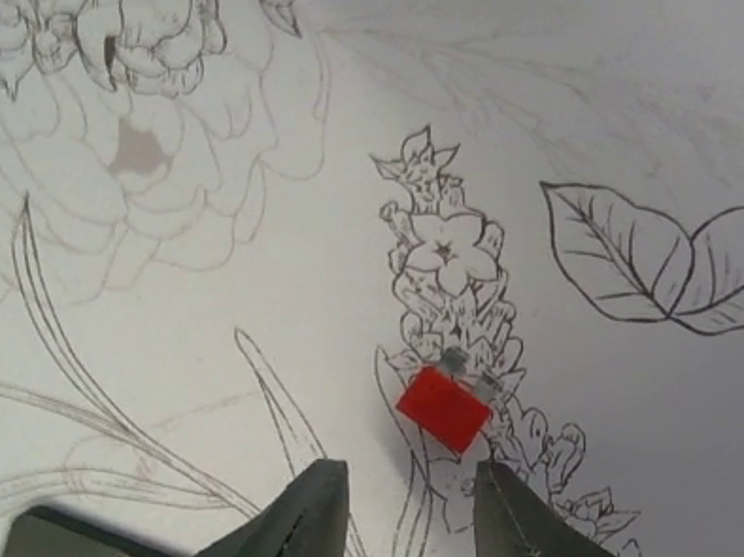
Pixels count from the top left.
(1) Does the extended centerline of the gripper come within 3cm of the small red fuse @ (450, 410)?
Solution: Yes
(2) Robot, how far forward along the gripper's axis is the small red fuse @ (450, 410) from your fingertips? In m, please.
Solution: 0.02m
